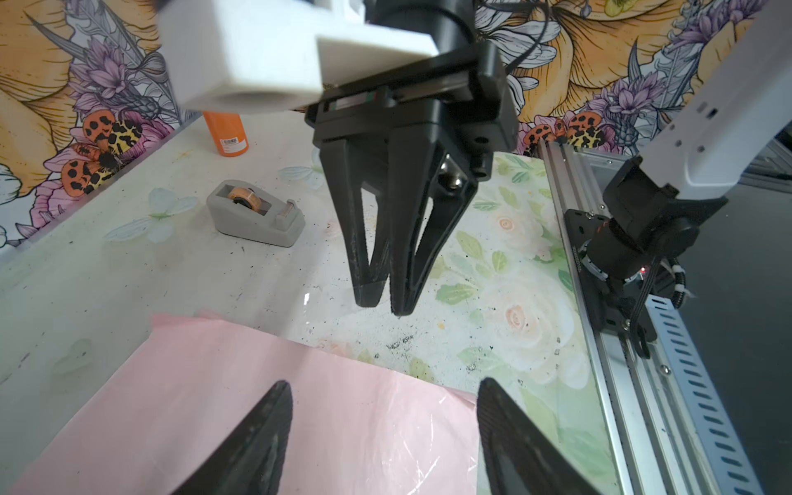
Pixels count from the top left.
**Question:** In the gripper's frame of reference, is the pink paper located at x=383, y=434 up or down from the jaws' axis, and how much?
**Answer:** It's 11.0 cm down in the gripper's frame.

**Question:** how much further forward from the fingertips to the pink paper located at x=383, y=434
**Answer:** The pink paper located at x=383, y=434 is 5.3 cm ahead.

